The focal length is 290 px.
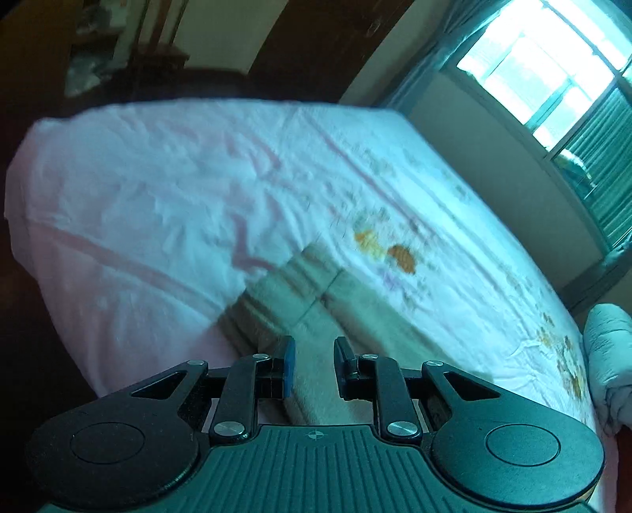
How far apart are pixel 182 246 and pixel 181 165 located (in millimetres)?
127

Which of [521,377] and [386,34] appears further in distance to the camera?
[386,34]

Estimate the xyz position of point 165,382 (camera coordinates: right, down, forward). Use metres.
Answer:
(-0.046, 0.034, 0.078)

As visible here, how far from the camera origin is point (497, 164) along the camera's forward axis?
1.387 meters

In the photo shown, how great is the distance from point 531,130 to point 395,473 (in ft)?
6.548

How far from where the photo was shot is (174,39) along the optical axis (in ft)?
4.107

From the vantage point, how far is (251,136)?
1.409 feet

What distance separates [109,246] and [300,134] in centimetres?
43.1

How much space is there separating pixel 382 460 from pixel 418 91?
1.812m

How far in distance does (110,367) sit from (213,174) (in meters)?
0.255

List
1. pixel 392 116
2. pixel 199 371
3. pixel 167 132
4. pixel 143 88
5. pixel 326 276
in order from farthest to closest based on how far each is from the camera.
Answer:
pixel 143 88 → pixel 392 116 → pixel 167 132 → pixel 326 276 → pixel 199 371

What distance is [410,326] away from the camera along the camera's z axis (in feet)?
1.113

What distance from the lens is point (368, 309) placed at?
296 millimetres

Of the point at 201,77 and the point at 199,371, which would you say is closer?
the point at 199,371

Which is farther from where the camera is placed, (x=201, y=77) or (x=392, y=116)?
(x=201, y=77)

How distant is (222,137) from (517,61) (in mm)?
1916

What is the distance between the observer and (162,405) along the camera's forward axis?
0.207ft

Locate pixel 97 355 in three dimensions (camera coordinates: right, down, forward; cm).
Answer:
(-16.5, 6.3, 17.2)

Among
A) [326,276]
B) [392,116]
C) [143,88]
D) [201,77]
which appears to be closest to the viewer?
[326,276]

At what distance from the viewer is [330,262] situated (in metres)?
0.303

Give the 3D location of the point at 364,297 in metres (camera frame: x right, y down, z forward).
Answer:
(0.051, 0.026, 0.303)

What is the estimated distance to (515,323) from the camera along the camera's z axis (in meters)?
0.562

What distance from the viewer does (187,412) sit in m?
0.068
